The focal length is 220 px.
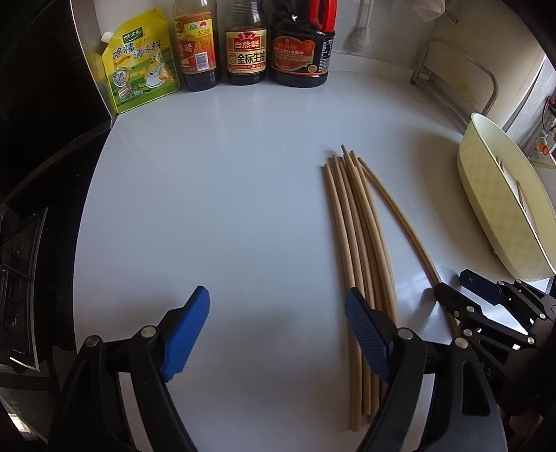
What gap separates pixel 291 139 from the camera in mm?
225

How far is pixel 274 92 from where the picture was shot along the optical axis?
28.0cm

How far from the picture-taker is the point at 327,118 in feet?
0.825

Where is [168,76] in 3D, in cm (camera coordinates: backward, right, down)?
(-26.0, -18.0, -25.1)

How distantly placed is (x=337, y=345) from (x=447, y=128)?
1.428 feet

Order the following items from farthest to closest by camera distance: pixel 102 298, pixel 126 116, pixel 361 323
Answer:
pixel 126 116
pixel 102 298
pixel 361 323

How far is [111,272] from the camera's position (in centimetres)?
14.6

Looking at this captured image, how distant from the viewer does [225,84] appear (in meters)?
0.295

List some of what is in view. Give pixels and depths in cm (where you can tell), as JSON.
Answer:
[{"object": "black stove", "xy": [29, 208]}, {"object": "tray", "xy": [506, 208]}, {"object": "white counter", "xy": [225, 194], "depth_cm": 18.7}, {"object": "yellow seasoning pouch", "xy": [141, 65]}]

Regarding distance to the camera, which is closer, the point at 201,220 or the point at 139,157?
the point at 201,220

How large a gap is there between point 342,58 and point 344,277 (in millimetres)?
431

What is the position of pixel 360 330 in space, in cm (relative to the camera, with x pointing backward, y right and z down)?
(-9.0, 4.0, 5.0)

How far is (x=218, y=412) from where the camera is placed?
0.104 meters

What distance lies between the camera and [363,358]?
0.123 meters

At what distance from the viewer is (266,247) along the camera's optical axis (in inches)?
6.48

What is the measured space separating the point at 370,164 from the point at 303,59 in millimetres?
192

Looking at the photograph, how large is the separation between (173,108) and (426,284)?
0.384m

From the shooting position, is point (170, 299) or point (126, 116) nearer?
point (170, 299)
